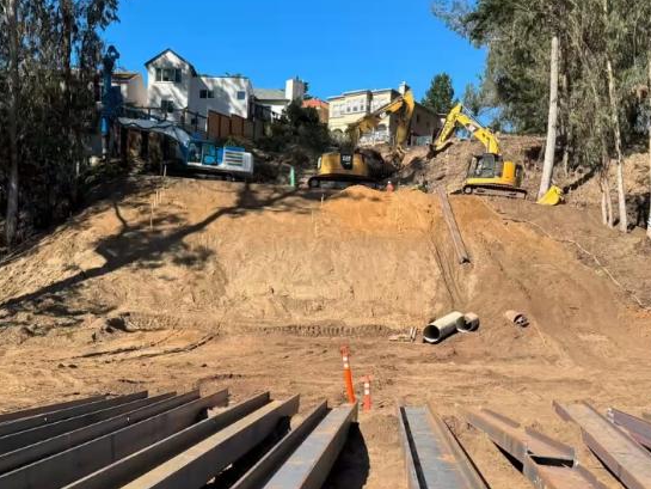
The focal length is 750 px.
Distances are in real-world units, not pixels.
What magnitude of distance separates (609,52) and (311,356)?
62.4 ft

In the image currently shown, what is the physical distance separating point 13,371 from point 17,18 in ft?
57.7

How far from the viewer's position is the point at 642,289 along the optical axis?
26574 mm

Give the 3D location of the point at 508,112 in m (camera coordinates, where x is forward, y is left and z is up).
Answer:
(59.13, -14.12, 10.20)

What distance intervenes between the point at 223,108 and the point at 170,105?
5.94m

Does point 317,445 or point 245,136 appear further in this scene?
point 245,136

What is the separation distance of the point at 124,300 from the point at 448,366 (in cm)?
1092

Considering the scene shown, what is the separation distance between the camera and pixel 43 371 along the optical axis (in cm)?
1661

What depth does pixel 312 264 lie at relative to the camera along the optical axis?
2702 centimetres

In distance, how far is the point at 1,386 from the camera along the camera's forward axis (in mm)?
14676

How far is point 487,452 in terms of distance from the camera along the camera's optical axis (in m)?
9.62

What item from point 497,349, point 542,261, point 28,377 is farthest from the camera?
point 542,261

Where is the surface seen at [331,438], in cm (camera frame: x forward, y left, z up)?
(867, -6, -223)

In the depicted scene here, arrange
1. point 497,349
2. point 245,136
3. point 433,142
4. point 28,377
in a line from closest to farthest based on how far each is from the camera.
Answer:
point 28,377 < point 497,349 < point 433,142 < point 245,136

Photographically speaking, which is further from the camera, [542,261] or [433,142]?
[433,142]

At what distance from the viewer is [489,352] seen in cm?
2182

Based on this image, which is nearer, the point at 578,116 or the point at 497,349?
the point at 497,349

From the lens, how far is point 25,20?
2948 centimetres

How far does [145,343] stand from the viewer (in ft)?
68.3

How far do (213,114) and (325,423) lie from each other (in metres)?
48.4

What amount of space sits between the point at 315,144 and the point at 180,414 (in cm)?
4614

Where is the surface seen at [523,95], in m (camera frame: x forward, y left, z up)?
(48.36, -12.52, 9.47)

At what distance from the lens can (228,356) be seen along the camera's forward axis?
19853 mm
